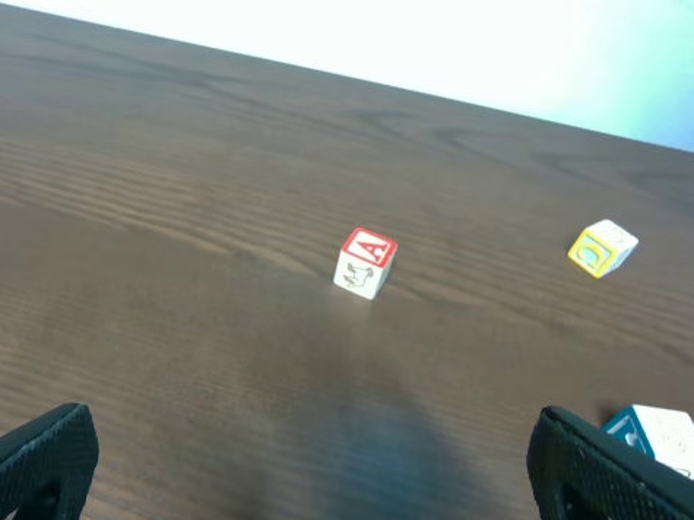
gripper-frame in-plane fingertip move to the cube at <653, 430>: 7.0 inches right and 4.3 inches down
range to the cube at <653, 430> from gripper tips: 9.3 inches
